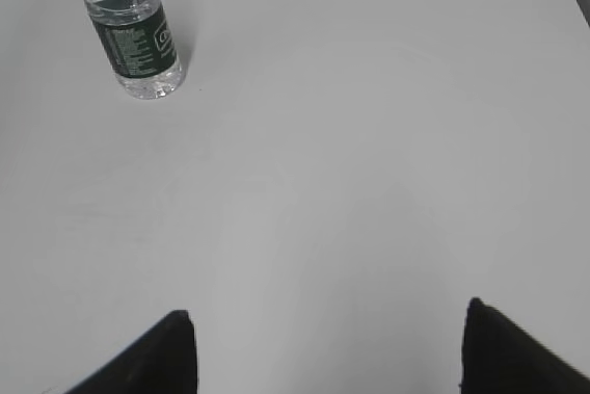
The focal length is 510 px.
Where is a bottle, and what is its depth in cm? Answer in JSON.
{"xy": [136, 47], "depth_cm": 43.7}
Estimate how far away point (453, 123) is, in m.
0.476
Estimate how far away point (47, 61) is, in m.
0.513
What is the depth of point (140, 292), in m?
0.369
